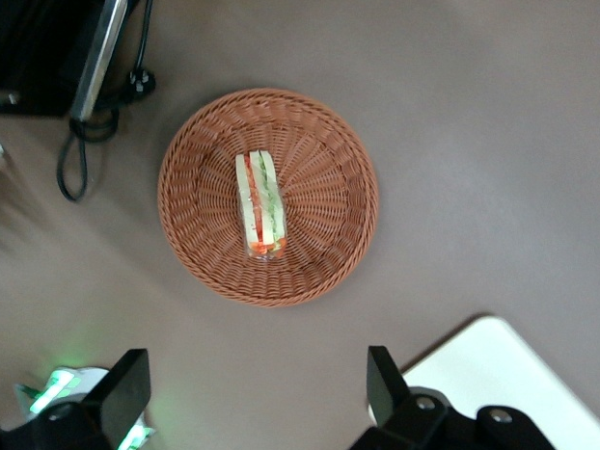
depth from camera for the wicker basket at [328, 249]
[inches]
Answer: approximately 21.5 in
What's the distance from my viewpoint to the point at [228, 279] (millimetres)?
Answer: approximately 542 mm
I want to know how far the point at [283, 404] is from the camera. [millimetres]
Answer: approximately 634 mm
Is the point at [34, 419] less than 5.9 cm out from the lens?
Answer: nope
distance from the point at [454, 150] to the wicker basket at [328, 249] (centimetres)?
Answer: approximately 22.3 cm
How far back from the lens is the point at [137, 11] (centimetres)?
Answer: approximately 50.3 cm
